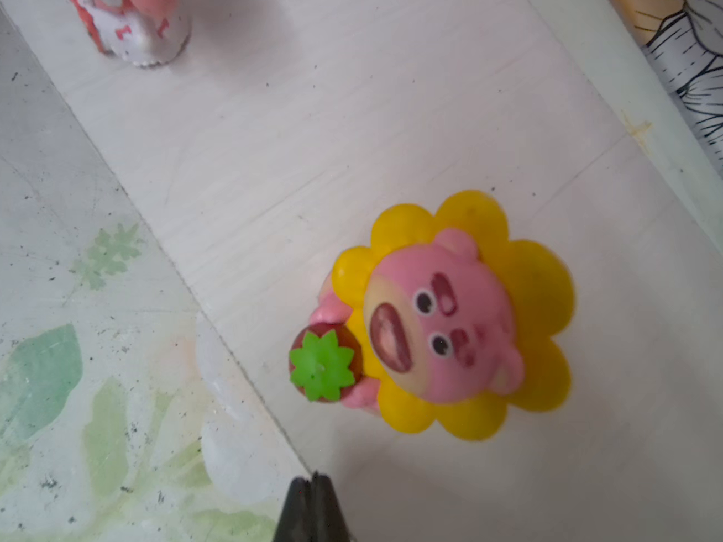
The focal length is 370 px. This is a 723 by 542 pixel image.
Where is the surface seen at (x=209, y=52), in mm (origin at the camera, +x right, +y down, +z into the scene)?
(-57, -76, 134)

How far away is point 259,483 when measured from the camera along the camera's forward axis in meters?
0.17

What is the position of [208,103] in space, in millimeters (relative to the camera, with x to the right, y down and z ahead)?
(-56, -56, 129)

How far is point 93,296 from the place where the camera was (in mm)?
158

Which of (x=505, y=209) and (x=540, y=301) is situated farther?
(x=505, y=209)

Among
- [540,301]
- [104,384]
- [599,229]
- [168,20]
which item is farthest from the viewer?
[599,229]

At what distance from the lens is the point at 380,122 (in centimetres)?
15.1

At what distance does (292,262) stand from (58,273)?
0.12 meters

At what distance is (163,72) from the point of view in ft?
0.41

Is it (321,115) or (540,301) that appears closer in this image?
(540,301)

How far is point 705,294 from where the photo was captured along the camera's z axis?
0.18 m

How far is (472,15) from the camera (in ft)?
0.59

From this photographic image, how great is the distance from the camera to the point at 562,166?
176 mm

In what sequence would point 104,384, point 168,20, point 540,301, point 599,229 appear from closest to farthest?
point 540,301
point 168,20
point 104,384
point 599,229

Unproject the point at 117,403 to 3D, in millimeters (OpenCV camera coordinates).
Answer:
(-111, 56, 152)

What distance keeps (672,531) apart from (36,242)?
0.936 feet

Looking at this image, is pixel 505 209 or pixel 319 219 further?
pixel 505 209

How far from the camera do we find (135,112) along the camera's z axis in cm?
12.0

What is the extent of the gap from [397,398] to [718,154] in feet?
1.29

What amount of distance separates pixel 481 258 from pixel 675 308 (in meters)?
0.14

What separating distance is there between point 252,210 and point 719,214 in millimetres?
338

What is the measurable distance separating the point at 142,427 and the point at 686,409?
0.23 m

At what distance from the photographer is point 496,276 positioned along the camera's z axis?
3.41 inches
